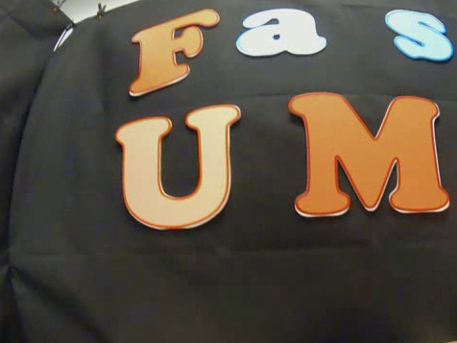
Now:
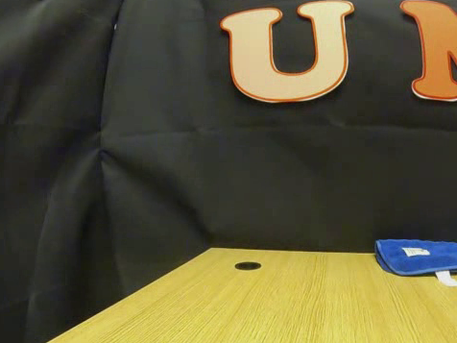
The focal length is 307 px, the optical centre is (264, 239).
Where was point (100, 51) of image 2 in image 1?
[10, 164]
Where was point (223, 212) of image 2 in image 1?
[124, 334]
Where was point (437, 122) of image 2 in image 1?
[323, 238]
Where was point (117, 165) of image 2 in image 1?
[26, 283]
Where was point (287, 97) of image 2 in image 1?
[174, 224]
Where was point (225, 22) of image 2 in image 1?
[119, 133]
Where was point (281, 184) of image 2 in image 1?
[173, 306]
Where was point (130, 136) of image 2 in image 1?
[36, 254]
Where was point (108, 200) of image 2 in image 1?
[21, 312]
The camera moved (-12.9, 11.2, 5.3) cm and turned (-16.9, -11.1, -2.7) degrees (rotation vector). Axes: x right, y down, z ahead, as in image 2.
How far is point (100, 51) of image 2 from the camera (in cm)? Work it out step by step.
In image 1: (10, 164)
Lens distortion: too large to triangulate
Estimated depth: about 57.7 cm
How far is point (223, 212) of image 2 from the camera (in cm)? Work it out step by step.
In image 1: (124, 334)
Lens distortion: too large to triangulate
Estimated depth: about 79.6 cm
